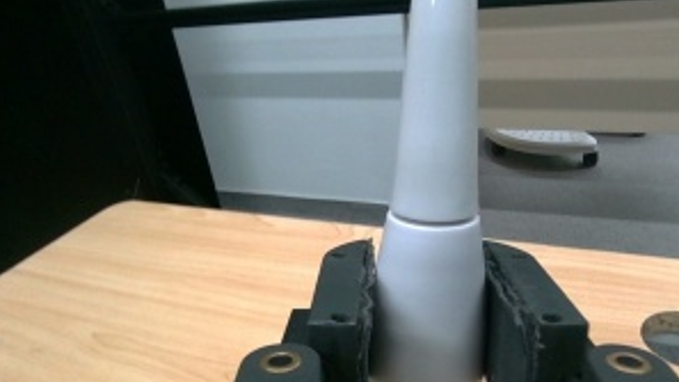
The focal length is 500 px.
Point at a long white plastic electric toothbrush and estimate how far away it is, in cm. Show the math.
Location: (426, 346)
Edge pixels: (382, 249), (480, 255)
Span in pixels = sqrt((480 - 382)^2 + (255 - 249)^2) = 98 px
Physical span ≈ 1.8 cm
Distance = focal length * physical span / span in pixels = 500 * 1.8 / 98 = 9.2 cm
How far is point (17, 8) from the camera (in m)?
1.124
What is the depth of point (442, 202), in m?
0.086
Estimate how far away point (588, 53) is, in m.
1.139
